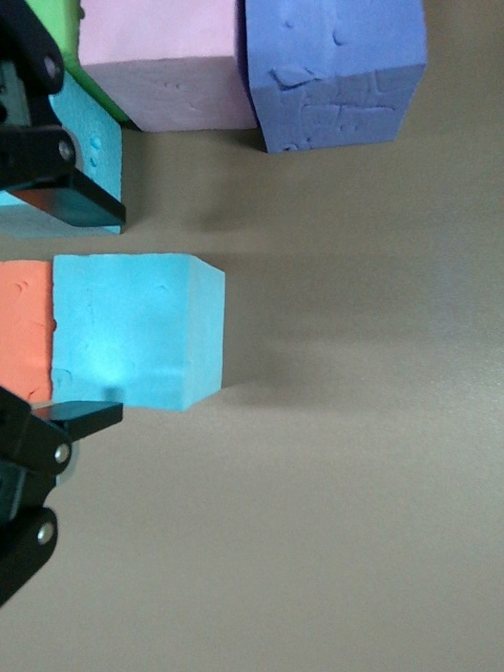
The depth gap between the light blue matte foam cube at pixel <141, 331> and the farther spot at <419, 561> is 49 mm.
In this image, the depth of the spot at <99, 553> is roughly 232 mm.
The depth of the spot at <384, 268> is 198 mm.
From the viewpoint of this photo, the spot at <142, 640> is 229 mm away.
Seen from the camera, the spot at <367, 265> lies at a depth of 199 mm.
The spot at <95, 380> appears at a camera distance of 157 mm.
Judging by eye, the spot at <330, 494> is 207 mm from the camera.
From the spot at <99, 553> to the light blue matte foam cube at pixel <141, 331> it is 156 mm.
